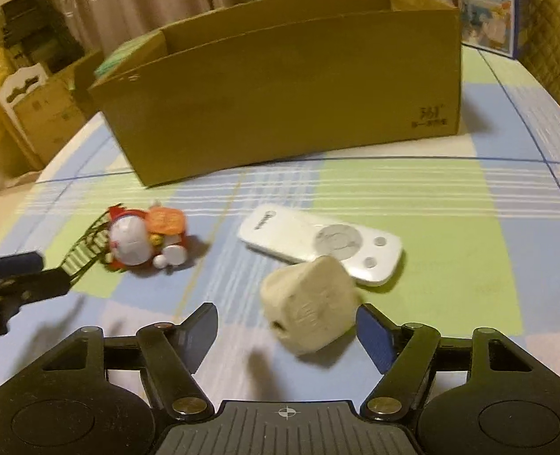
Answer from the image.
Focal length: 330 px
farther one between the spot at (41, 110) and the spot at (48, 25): the spot at (48, 25)
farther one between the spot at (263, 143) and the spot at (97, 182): the spot at (97, 182)
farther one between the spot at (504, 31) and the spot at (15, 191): the spot at (15, 191)
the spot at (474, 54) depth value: 16.9 in
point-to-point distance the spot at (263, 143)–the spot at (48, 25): 80.9 in
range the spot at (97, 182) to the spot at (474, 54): 23.9 in
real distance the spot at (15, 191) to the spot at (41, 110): 17.1 in
